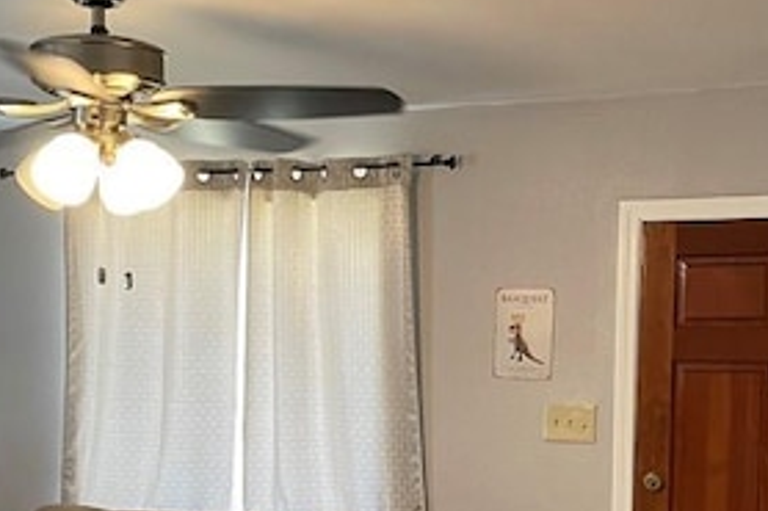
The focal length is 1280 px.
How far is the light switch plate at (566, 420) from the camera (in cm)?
411.3
